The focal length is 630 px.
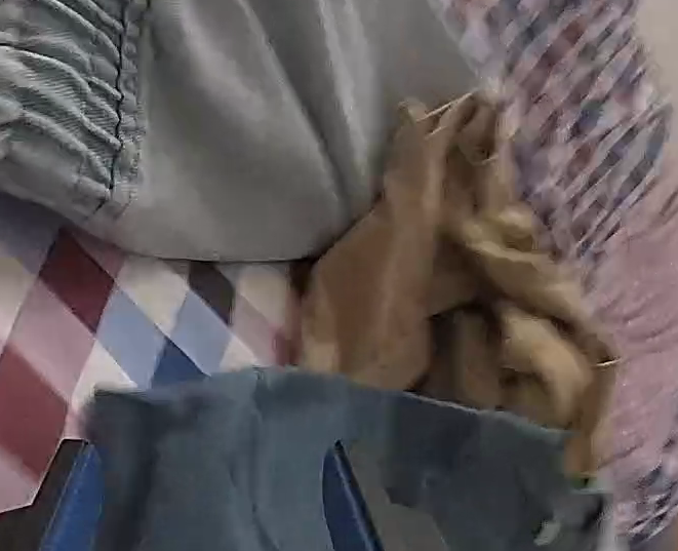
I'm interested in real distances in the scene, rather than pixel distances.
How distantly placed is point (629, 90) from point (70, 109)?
0.813 m

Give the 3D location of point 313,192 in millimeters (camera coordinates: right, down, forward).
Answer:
(-10, -33, 247)

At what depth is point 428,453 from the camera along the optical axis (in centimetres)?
27.1

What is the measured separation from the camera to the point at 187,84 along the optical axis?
17.4 centimetres

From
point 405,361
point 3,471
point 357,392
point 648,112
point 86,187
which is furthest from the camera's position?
point 648,112

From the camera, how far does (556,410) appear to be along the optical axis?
0.306m

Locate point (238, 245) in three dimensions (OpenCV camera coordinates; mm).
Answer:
(-37, -11, 233)

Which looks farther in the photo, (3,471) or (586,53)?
(586,53)

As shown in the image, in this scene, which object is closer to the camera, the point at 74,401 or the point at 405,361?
the point at 74,401

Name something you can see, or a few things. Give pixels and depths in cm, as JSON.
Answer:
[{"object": "crumpled tan garment", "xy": [466, 261], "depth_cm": 30.8}]

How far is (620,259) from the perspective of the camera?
84.4 cm

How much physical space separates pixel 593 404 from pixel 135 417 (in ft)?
0.946

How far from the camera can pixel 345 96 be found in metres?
0.243

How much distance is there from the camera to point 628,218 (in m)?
0.857

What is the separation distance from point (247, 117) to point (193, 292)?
0.064m

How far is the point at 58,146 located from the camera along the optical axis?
13.7 cm

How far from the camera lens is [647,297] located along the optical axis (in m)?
0.846

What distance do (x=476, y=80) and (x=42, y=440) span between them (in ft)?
0.862
